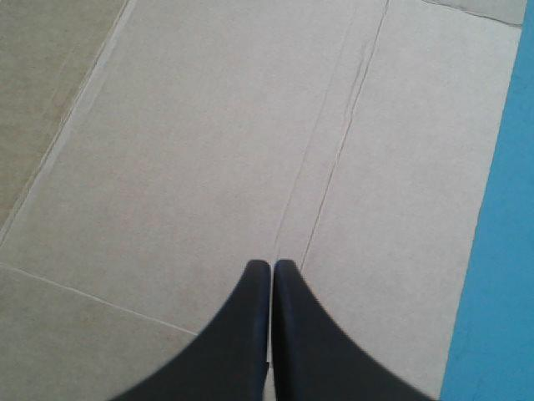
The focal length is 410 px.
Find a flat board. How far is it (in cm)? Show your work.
Pixel: (209, 125)
Endpoints: (71, 116), (478, 209)
Apparent span = √((478 − 71)² + (209 − 116)²) = 417 px
Actual span ≈ 28.3 cm
Depth = focal length × actual span ÷ apparent span = 410 × 28.3 ÷ 417 = 27.8 cm
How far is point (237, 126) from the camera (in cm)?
28.7
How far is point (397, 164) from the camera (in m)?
0.280
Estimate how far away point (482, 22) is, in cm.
30.9
